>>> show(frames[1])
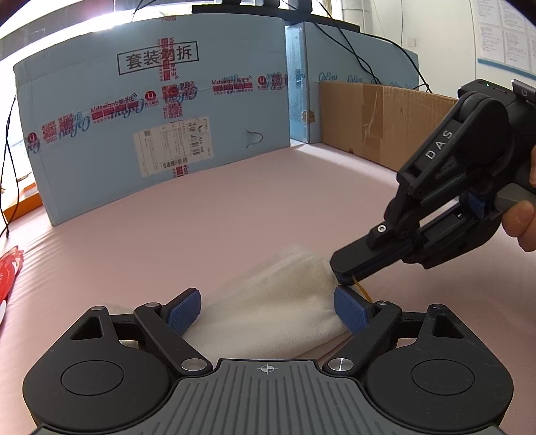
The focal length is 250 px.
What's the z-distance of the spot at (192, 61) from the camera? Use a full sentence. The spot at (192, 61) appears at a camera distance of 317 mm.
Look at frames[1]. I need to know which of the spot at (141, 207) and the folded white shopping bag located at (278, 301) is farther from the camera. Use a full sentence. Comparing how far the spot at (141, 207) and the folded white shopping bag located at (278, 301) are from the camera, the farther is the spot at (141, 207).
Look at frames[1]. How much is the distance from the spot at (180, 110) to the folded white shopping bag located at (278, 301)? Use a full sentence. The actual distance between the spot at (180, 110) and the folded white shopping bag located at (278, 301) is close to 340 mm.
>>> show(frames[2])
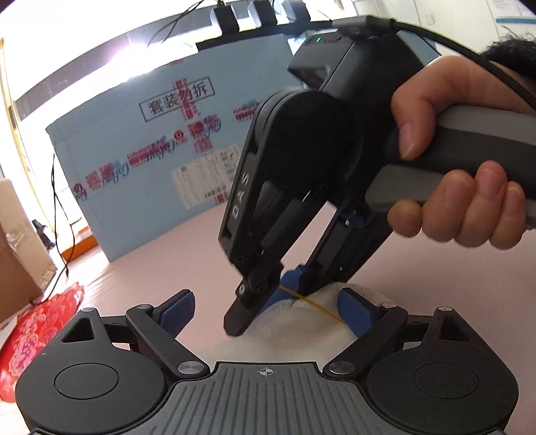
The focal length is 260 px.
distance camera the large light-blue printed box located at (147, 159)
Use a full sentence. The picture puts the large light-blue printed box located at (147, 159) at a depth of 391 mm.
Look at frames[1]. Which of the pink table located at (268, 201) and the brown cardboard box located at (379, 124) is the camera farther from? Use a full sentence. Of the pink table located at (268, 201) and the brown cardboard box located at (379, 124), the camera is farther from the brown cardboard box.
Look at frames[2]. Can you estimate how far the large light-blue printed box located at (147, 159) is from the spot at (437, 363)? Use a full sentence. Taking depth into account, the spot at (437, 363) and the large light-blue printed box located at (147, 159) are 445 mm apart.
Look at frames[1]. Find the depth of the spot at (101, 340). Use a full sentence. The spot at (101, 340) has a depth from the camera of 63 mm.
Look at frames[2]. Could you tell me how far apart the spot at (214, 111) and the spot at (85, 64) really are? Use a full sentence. A straight line from the spot at (214, 111) to the spot at (85, 64) would be 3742 mm long.
